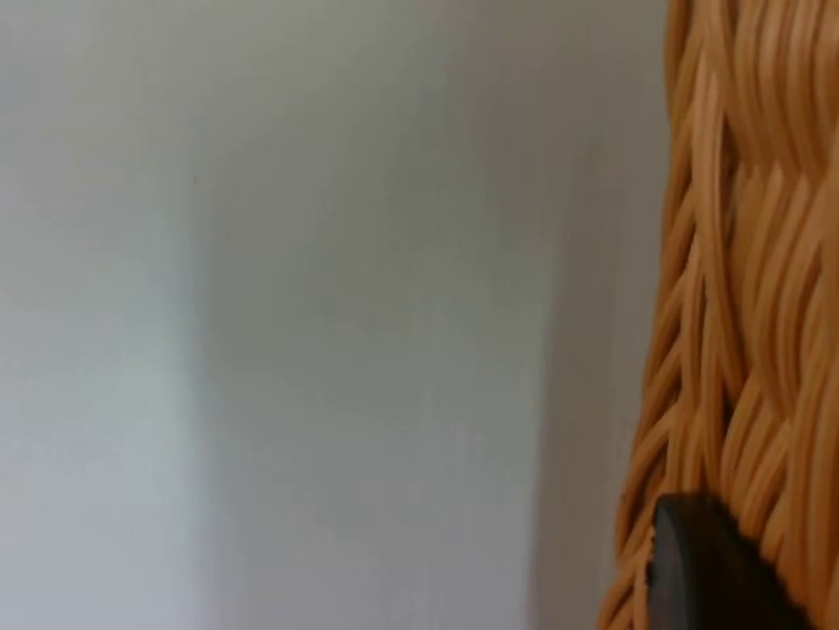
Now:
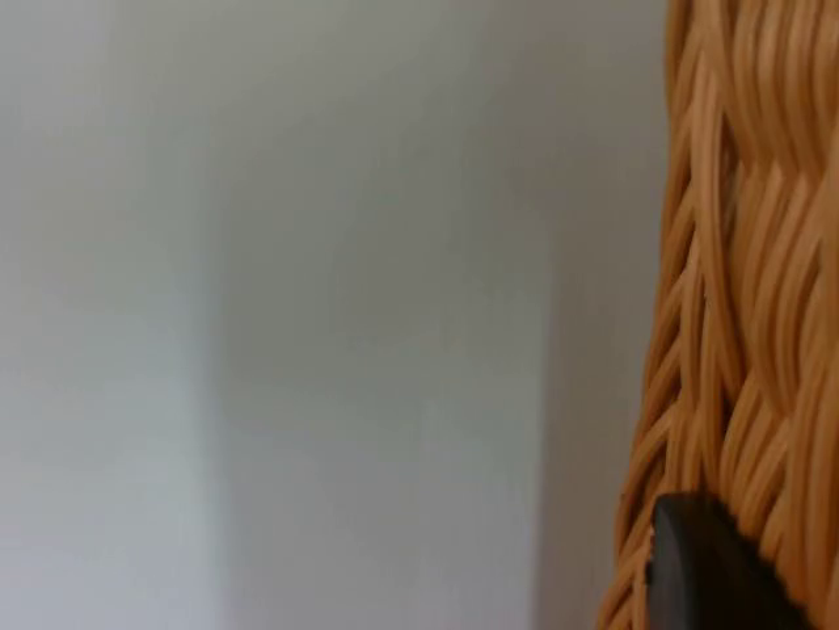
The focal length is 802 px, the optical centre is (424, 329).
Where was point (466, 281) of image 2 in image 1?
[625, 105]
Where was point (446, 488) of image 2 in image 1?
[577, 315]
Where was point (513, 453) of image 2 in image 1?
[639, 291]
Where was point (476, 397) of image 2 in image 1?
[616, 227]
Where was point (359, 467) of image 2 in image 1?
[506, 279]
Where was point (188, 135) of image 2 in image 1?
out of view
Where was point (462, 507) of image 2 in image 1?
[588, 336]
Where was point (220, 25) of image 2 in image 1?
out of view
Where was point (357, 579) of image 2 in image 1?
[489, 391]
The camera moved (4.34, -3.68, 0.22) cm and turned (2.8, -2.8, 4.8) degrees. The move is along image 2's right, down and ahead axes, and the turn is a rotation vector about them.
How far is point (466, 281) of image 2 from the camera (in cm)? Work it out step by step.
Match in image 1: (625, 105)
Lens distortion: small
Corrected for the turn = (625, 105) rotated by (-2.8, 2.8, -4.8) degrees = (646, 127)
Shift in x = 646 − 466 = 180 px
Pixels from centre = 646 − 424 = 222 px
Depth = (focal length × move right − pixels from centre × move ahead) ÷ shift = (802 × 4.34 − 222 × 0.22) ÷ 180 = (3480.68 − 48.84) ÷ 180 = 3431.84 ÷ 180 = 19.1 cm
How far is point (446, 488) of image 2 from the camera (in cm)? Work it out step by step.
Match in image 1: (577, 315)
Lens distortion: small
Corrected for the turn = (577, 315) rotated by (-2.8, 2.8, -4.8) degrees = (618, 340)
Shift in x = 618 − 446 = 172 px
Pixels from centre = 618 − 424 = 194 px
Depth = (focal length × move right − pixels from centre × move ahead) ÷ shift = (802 × 4.34 − 194 × 0.22) ÷ 172 = (3480.68 − 42.68) ÷ 172 = 3438 ÷ 172 = 20.0 cm
